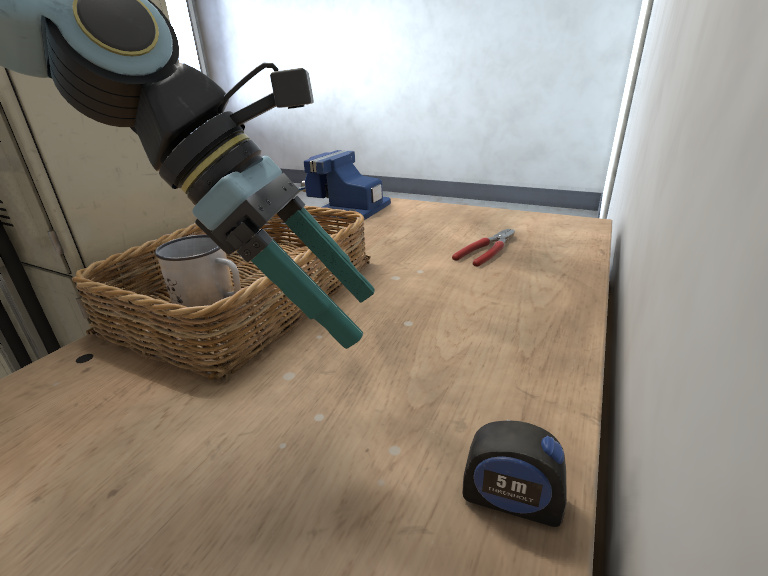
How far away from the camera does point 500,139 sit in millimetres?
3850

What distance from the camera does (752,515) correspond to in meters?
0.124

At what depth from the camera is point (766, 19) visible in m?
0.200

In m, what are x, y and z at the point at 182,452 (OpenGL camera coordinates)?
(-0.182, -0.148, -0.380)

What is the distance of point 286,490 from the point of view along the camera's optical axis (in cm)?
34.1

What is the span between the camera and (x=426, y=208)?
101.1 centimetres

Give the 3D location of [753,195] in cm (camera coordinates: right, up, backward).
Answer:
(15.1, 3.8, -17.2)

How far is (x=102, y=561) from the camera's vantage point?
29.6 cm

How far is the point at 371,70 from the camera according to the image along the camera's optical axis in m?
4.107

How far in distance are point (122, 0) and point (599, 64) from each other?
388.3cm

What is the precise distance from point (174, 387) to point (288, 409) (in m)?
0.138

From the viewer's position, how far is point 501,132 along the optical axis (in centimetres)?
382.1

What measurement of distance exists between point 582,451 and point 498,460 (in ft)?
0.400

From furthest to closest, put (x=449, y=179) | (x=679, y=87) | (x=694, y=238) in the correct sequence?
(x=449, y=179) → (x=679, y=87) → (x=694, y=238)

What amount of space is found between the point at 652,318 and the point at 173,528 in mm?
403

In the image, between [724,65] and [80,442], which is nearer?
[724,65]

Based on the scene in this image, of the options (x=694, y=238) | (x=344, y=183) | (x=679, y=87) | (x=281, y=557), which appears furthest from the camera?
(x=344, y=183)

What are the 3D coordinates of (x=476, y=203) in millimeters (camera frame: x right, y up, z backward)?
(893, 816, -4066)

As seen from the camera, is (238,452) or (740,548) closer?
(740,548)

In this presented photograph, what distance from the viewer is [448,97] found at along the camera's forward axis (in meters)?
3.896

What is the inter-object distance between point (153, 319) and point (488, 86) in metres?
3.893

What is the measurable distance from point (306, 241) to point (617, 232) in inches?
31.56

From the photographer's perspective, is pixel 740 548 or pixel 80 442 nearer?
pixel 740 548
